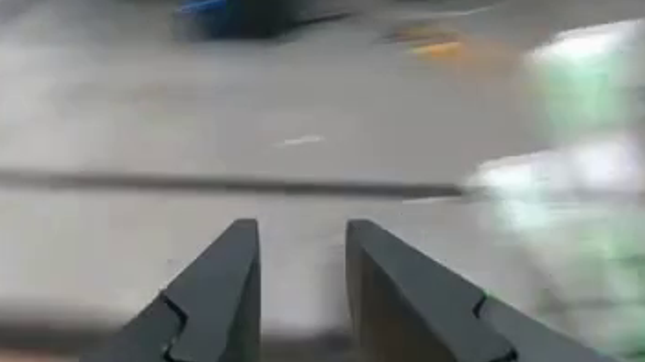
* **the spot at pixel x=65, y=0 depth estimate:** 303.0 centimetres.
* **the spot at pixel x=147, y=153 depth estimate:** 192.1 centimetres.
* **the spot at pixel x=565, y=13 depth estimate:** 303.2 centimetres.
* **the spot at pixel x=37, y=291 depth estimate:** 142.2 centimetres.
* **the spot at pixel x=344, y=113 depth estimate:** 218.2 centimetres.
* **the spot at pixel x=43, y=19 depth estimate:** 280.9 centimetres.
